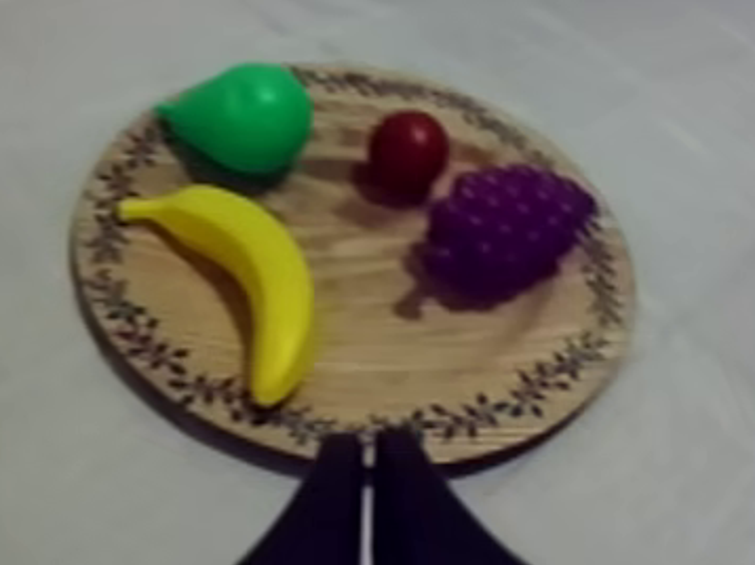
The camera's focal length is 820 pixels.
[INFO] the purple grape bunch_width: 7.2 centimetres.
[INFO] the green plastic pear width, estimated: 7.0 centimetres.
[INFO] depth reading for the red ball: 47.2 centimetres.
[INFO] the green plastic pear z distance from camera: 45.2 centimetres.
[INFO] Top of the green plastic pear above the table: 6.2 centimetres.
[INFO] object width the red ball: 4.7 centimetres.
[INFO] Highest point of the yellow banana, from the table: 4.0 centimetres.
